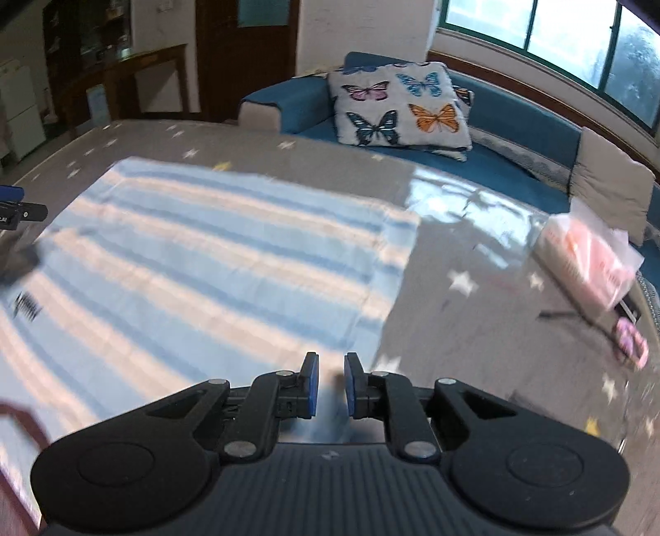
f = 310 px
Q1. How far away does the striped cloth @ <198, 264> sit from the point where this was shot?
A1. 0.251 metres.

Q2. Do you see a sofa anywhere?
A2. Yes.

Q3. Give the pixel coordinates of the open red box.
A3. Not in view.

